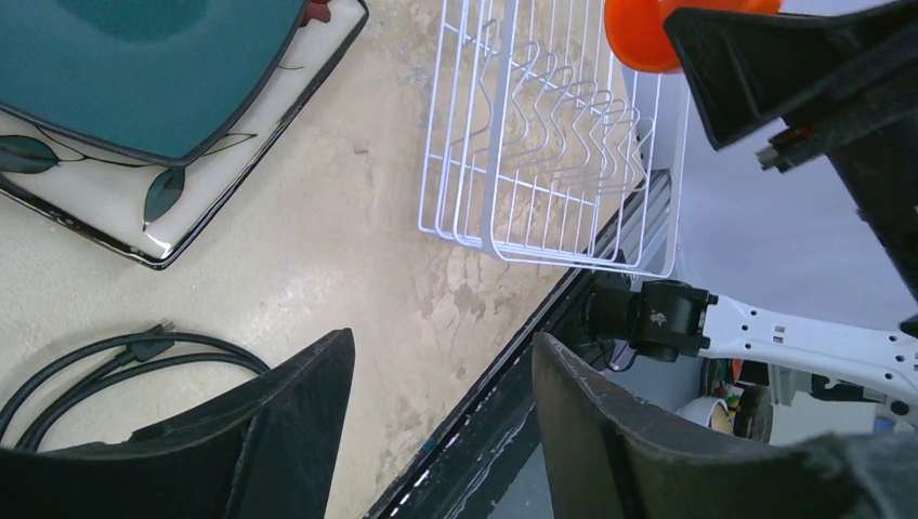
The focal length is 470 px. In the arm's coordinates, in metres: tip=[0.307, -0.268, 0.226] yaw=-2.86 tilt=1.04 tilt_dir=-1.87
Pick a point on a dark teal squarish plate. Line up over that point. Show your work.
Dark teal squarish plate: pixel (135, 75)
Where the gripper would land: (226, 289)
Offset right in the image ≈ -0.057 m
Offset up in the image ≈ 0.108 m
Image right, in the arm's axes = (cos(yaw), sin(yaw)) = (cos(-2.86), sin(-2.86)) = (-0.961, -0.278)
Image up, in the arm's axes = (-sin(yaw), cos(yaw)) = (0.278, -0.961)
Move = offset right · image right + offset up · image up = -0.057 · (-0.961, -0.278) + 0.108 · (0.278, -0.961) = (0.085, -0.088) m
New position = tip + move = (0.307, -0.268) + (0.085, -0.088) = (0.392, -0.356) m
Length of the move = √(0.085² + (-0.088)²) = 0.122 m
Already lined up (within 0.02 m)? 0.122 ≥ 0.02, so no
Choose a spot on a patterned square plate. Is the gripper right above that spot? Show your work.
Patterned square plate: pixel (139, 204)
Where the gripper would land: (226, 289)
Offset right in the image ≈ -0.055 m
Offset up in the image ≈ 0.049 m
Image right, in the arm's axes = (cos(yaw), sin(yaw)) = (cos(-2.86), sin(-2.86)) = (-0.961, -0.278)
Image up, in the arm's axes = (-sin(yaw), cos(yaw)) = (0.278, -0.961)
Move = offset right · image right + offset up · image up = -0.055 · (-0.961, -0.278) + 0.049 · (0.278, -0.961) = (0.066, -0.032) m
New position = tip + move = (0.307, -0.268) + (0.066, -0.032) = (0.373, -0.300) m
Length of the move = √(0.066² + (-0.032)²) = 0.073 m
Lined up (within 0.02 m)? 0.073 ≥ 0.02, so no
